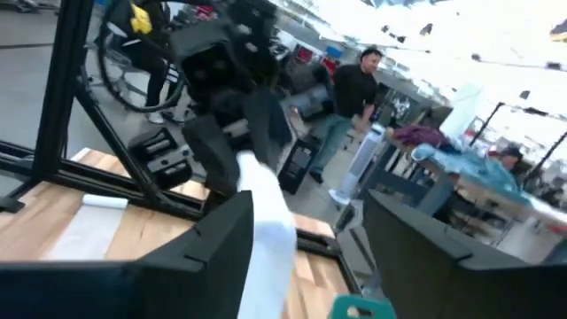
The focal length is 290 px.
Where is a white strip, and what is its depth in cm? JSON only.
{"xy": [85, 239], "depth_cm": 50.6}
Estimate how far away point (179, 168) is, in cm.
25.5
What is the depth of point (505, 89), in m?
3.652
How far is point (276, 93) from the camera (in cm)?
23.9
